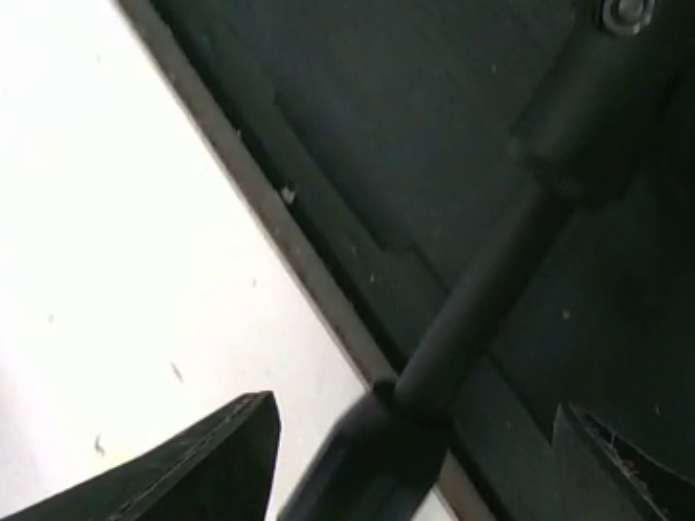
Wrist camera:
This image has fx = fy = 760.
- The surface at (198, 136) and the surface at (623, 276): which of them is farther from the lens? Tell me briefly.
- The surface at (198, 136) is deeper.
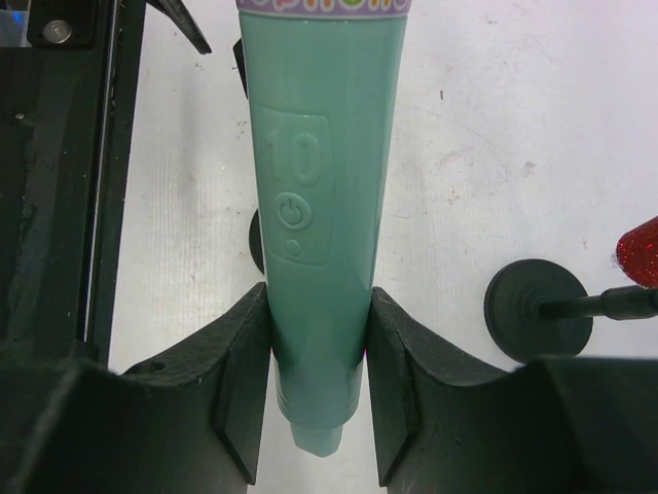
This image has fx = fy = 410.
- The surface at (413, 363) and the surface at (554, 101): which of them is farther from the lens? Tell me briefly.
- The surface at (554, 101) is deeper.
